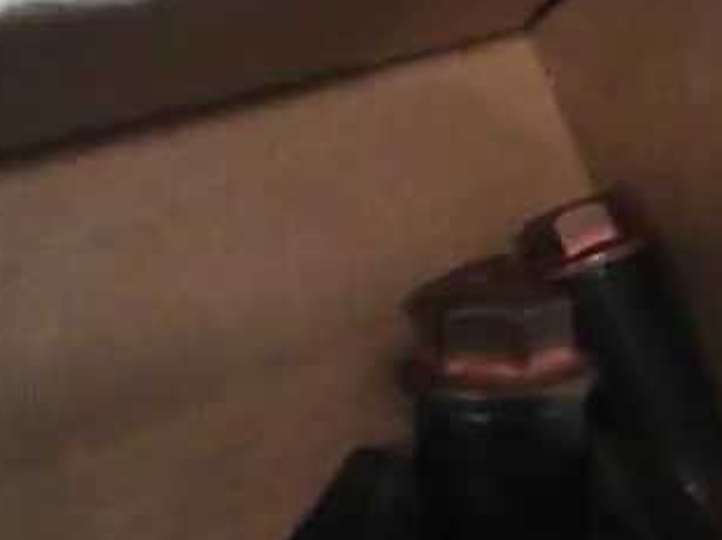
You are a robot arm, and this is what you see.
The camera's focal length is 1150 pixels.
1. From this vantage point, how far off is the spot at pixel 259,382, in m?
0.161 meters.
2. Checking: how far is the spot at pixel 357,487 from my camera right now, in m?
0.105 meters.
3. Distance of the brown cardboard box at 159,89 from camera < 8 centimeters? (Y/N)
N.
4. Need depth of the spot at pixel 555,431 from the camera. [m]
0.107 meters.
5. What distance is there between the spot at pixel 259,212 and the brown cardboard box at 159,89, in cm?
2.4 centimeters.
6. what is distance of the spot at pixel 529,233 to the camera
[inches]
6.7 inches.
